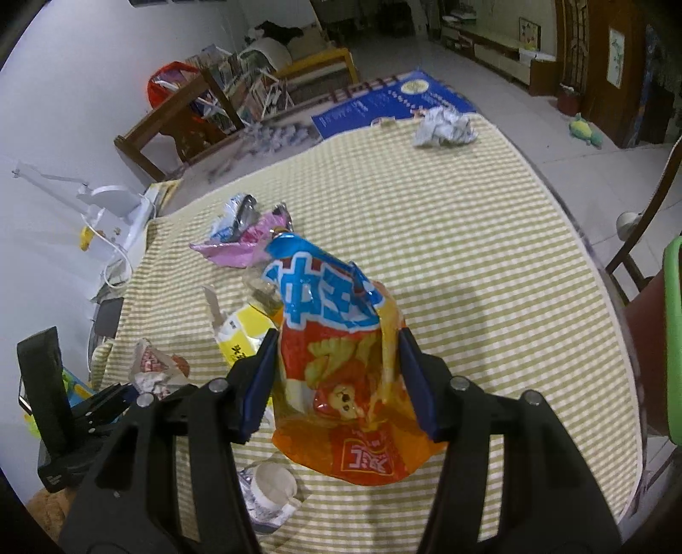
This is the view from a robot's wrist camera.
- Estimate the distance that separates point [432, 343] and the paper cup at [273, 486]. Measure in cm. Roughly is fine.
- 18cm
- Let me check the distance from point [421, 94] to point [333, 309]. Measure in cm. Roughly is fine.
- 47cm
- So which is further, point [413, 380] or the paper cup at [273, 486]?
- The paper cup at [273, 486]
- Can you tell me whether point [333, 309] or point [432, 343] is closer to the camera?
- Point [333, 309]
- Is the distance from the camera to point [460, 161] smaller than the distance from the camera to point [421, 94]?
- Yep
